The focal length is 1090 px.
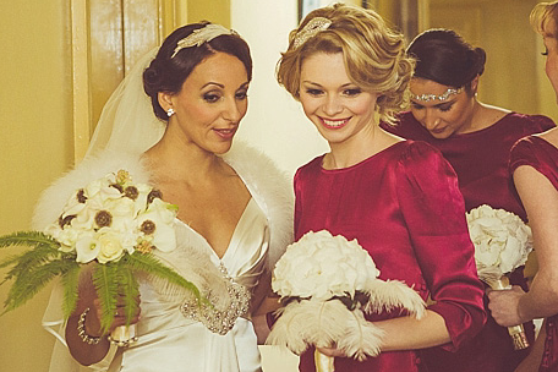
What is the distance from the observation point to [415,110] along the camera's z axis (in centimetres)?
395

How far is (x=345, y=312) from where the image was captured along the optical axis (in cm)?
240

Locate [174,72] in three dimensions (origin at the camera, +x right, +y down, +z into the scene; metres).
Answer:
(-0.28, -0.30, 2.93)

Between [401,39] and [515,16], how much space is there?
11.4 meters

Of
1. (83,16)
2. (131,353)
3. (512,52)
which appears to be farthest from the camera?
(512,52)

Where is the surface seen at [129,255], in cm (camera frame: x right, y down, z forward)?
(-33, 15, 245)

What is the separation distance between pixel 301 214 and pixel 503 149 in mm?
1261

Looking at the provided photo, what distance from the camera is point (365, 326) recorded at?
244cm

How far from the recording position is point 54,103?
362cm

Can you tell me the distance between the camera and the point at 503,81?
544 inches

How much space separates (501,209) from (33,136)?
58.5 inches

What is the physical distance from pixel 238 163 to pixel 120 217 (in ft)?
2.45

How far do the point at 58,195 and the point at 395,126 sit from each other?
1619mm

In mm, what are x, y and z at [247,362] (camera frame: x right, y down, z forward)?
(-82, 473, 2965)

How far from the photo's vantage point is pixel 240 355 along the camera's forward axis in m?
2.95

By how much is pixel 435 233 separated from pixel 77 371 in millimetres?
1143

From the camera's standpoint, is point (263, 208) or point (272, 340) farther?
point (263, 208)

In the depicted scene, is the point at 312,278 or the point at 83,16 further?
the point at 83,16

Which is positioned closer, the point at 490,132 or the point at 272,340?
the point at 272,340

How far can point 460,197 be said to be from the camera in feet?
8.72

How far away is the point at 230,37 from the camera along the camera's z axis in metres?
2.98

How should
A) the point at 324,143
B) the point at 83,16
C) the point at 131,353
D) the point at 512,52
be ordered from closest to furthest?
the point at 131,353 < the point at 83,16 < the point at 324,143 < the point at 512,52

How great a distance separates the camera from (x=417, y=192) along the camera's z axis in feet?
8.59
